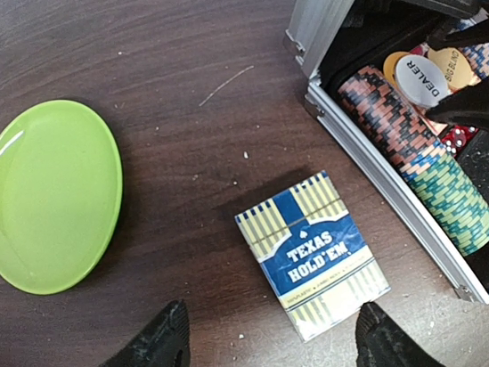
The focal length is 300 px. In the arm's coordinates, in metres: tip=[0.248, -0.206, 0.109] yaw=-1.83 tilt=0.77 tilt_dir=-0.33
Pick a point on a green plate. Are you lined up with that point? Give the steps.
Green plate: at (49, 195)
Going straight down, the gripper lands at: (262, 294)
Offset right in the image ~ -0.169 m
Offset up in the image ~ 0.060 m
Image right, in the arm's axes = (cos(yaw), sin(yaw)) = (cos(-1.83), sin(-1.83)) = (-0.256, -0.967)
Image up, in the arm's axes = (-sin(yaw), cos(yaw)) = (0.967, -0.256)
Move = offset right * image right + offset up * image up = -0.169 * (-0.256, -0.967) + 0.060 * (0.967, -0.256) = (0.101, 0.148) m
Target = tip + move = (0.248, -0.206) + (0.101, 0.148) = (0.349, -0.058) m
Length of the move = sqrt(0.101**2 + 0.148**2) = 0.179 m
Lined up (within 0.02 m)? 0.179 >= 0.02, so no
